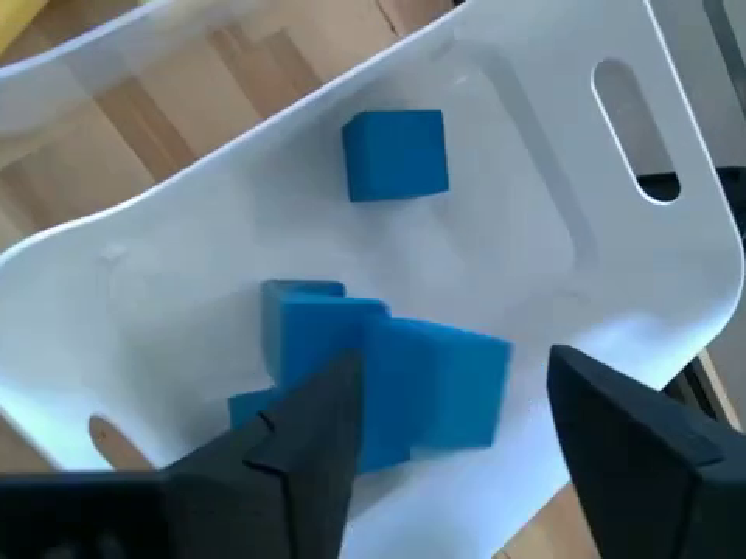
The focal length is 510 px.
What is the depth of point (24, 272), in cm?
10.2
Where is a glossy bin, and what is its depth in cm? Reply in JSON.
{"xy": [589, 218], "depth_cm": 22.8}
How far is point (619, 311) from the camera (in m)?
0.22
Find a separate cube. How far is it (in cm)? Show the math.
Pixel: (395, 152)
Opposite edges: (391, 111), (398, 199)
Size in pixels = sqrt((398 - 391)^2 + (199 - 111)^2) = 88 px
True size ≈ 3.0 cm
Distance from the camera = focal length * true size / size in pixels = 510 * 3.0 / 88 = 17.4 cm
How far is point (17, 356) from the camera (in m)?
0.10
